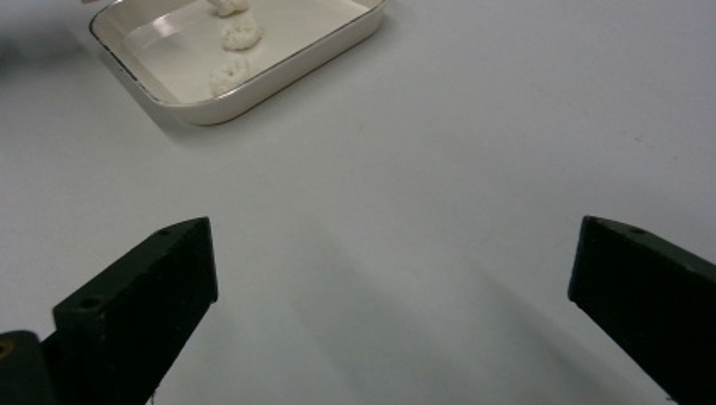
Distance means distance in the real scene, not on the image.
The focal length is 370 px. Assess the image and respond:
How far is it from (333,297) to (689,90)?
184mm

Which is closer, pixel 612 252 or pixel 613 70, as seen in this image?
pixel 612 252

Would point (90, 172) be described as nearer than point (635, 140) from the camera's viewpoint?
No

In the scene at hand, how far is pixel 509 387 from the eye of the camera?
0.10 meters

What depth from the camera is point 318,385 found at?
10.8 centimetres

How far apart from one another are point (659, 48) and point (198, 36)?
0.26m

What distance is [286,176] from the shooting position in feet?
0.52

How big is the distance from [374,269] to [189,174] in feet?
0.32

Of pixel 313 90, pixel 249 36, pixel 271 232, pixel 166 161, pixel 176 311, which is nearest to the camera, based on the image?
pixel 176 311

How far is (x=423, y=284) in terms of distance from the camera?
124 mm

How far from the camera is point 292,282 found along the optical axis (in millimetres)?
129

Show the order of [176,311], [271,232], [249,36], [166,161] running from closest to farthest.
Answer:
[176,311] < [271,232] < [166,161] < [249,36]

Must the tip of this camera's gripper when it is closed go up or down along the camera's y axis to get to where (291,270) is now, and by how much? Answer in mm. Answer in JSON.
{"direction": "down", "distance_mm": 18}

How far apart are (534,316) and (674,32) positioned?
7.25 inches

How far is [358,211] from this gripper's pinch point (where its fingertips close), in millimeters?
33

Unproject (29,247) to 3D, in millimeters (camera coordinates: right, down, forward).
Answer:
(-136, 19, 151)

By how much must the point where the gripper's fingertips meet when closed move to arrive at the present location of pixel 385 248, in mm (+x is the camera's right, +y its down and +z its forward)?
(2, 10, 21)

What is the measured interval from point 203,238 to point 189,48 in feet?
0.62

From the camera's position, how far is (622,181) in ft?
0.46

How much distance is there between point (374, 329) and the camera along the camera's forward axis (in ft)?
0.38

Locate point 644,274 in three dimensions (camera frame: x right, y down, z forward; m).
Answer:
(0.055, 0.014, 0.070)

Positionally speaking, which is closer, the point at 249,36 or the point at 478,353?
the point at 478,353

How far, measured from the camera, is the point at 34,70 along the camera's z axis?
23.7 centimetres

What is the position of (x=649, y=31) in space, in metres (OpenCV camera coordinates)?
(0.156, -0.091, 0.195)

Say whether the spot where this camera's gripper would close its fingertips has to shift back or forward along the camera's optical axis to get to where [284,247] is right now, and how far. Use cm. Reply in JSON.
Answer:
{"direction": "forward", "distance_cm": 2.6}

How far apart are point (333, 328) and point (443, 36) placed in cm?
17.5

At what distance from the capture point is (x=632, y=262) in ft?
0.24
